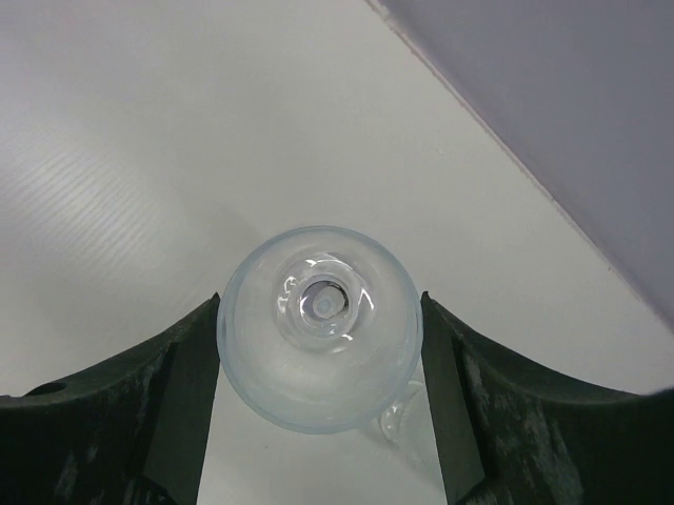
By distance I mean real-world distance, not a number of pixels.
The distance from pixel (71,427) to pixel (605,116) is 39.6 cm.
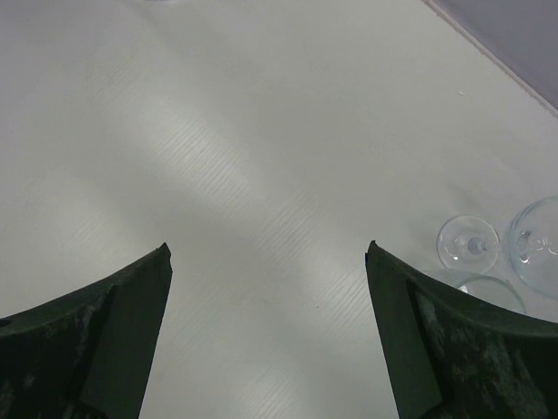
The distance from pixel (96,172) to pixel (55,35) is 17.4 cm.
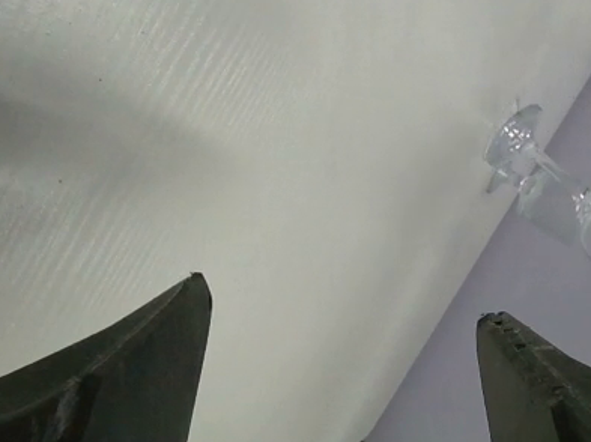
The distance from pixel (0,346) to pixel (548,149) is 91.3 cm.
